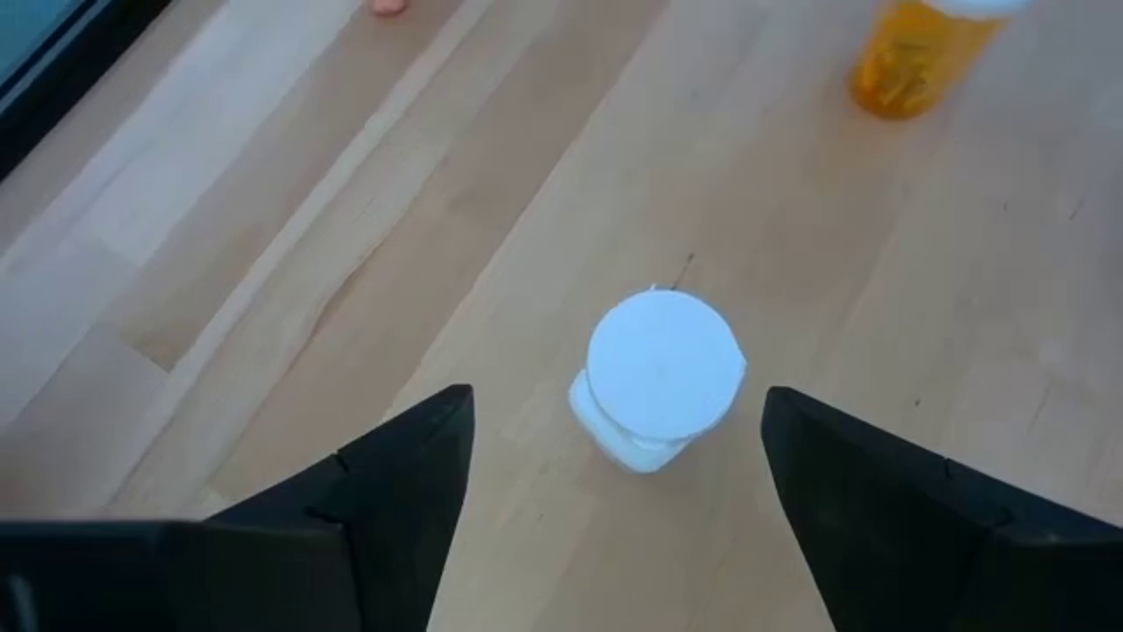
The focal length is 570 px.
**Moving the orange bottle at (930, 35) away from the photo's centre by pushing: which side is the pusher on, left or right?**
left

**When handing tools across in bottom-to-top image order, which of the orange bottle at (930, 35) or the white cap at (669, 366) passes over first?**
the white cap

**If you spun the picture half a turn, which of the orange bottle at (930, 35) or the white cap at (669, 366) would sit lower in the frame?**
the orange bottle

